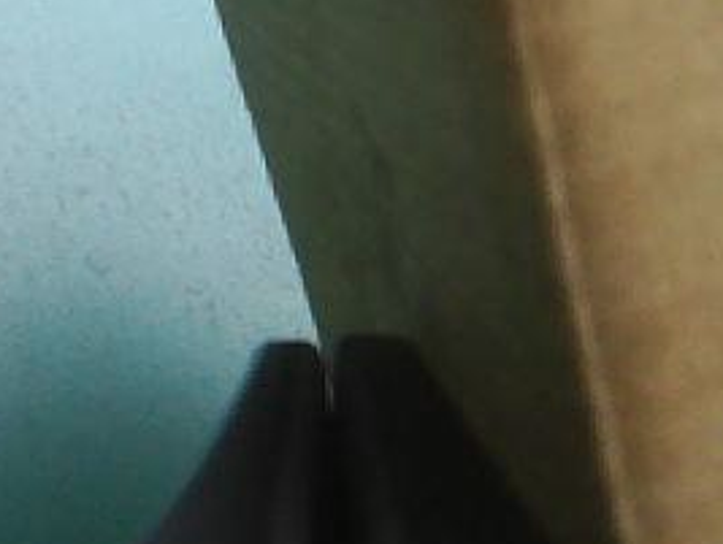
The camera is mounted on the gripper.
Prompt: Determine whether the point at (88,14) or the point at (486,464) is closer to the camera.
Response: point at (486,464)

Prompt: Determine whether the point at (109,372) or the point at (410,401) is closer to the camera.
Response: point at (410,401)

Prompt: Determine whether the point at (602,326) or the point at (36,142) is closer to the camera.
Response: point at (602,326)

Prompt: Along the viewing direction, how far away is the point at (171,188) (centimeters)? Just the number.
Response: 45.6

